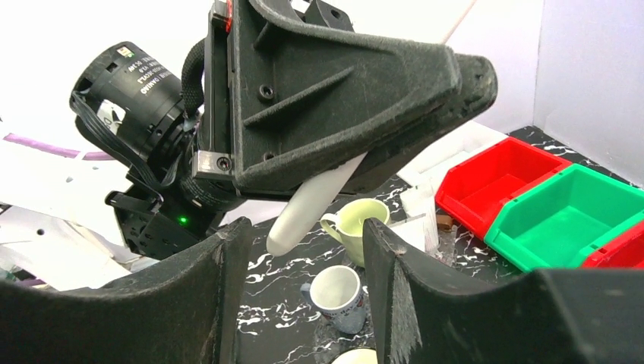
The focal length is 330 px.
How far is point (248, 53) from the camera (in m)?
0.137
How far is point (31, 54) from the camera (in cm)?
47.7
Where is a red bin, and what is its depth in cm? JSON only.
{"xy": [494, 182], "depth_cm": 62.7}
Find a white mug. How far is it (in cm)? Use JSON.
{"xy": [334, 292], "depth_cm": 46.1}
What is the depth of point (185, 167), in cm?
21.5
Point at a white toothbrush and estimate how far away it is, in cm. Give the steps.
Location: (308, 208)
Edge pixels: (298, 189), (326, 210)
Size in the image = √((326 - 298)² + (210 - 189)²) = 35 px
Actual size ≈ 1.5 cm
Depth = focal length × actual size / size in the image = 330 × 1.5 / 35 = 14.1 cm
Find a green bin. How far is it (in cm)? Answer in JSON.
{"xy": [577, 219], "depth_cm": 51.3}
